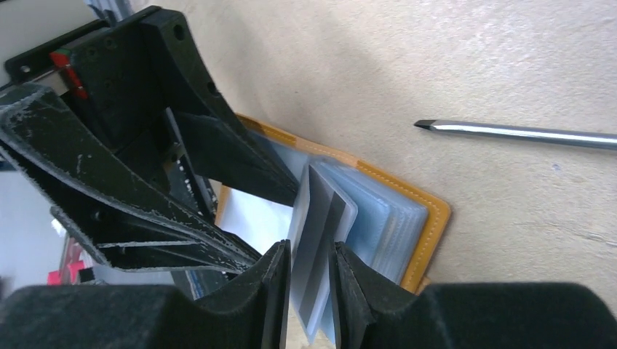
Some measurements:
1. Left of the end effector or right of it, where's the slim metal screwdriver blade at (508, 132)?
Right
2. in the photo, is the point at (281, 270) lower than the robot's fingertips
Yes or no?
Yes
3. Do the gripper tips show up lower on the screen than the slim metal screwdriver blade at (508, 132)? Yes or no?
Yes
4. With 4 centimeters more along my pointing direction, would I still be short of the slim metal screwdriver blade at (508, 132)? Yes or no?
No
